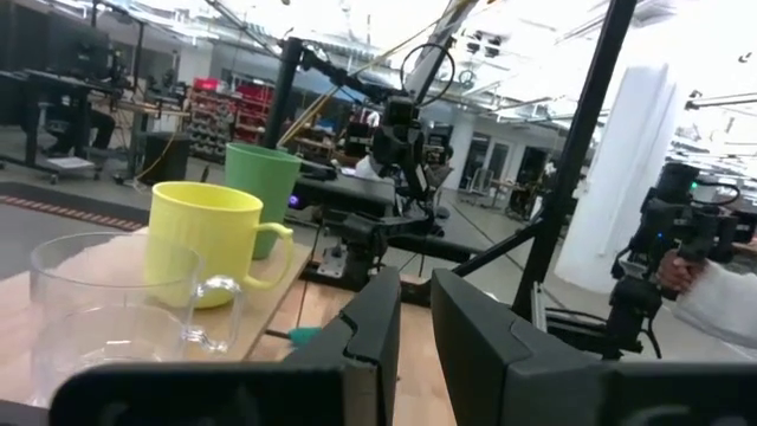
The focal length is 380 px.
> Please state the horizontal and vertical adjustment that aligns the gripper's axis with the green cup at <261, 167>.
left 14.6 cm, then down 3.9 cm
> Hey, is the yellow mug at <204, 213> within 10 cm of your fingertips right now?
no
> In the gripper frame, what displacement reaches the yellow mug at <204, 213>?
left 14.7 cm, then down 4.2 cm, then forward 17.9 cm
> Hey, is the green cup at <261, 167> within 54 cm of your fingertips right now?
yes
